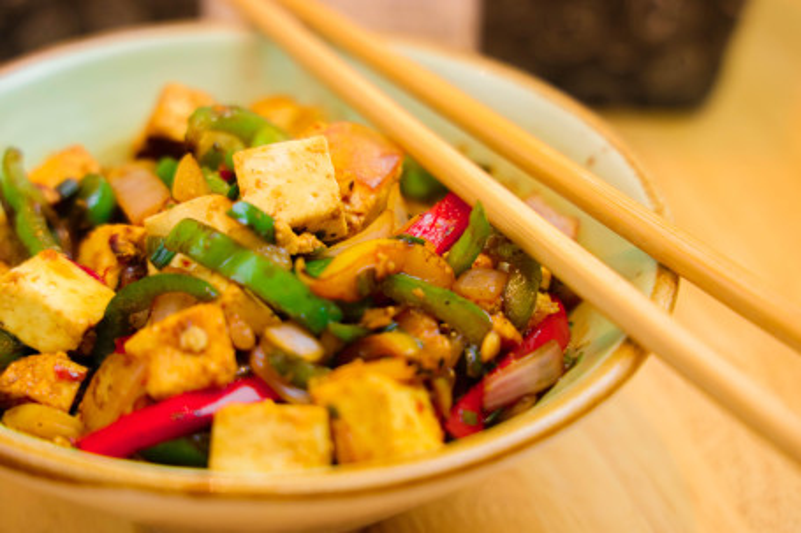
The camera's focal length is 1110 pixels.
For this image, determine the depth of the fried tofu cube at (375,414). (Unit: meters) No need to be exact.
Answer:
0.23 m.
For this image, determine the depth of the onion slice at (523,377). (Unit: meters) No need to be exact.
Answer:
0.25 m.
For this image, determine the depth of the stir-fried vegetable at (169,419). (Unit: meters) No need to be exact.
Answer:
0.24 m.
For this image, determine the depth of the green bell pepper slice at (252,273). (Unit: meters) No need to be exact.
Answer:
0.25 m.
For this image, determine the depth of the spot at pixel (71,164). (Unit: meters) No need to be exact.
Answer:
0.32 m.
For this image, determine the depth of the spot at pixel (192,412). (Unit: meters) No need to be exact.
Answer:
0.24 m.
